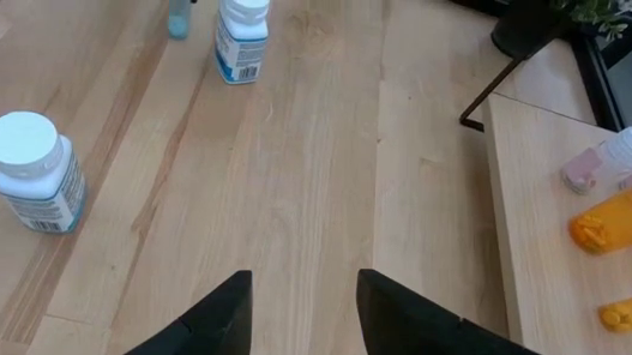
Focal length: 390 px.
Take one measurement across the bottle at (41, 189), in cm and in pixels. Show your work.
Real span ≈ 8.9 cm
Edge pixels: (14, 111), (57, 233)
Apparent span = √((57 − 14)² + (233 − 111)²) = 129 px
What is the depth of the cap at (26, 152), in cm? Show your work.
Real span ≈ 4.3 cm
Edge pixels: (7, 113), (38, 176)
Apparent span = √((38 − 7)² + (176 − 113)²) = 70 px
Distance = focal length × real span ÷ apparent span = 390 × 4.3 ÷ 70 = 24.0 cm
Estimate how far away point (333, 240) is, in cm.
33.6
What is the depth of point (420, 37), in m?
0.500
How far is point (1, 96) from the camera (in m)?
0.330
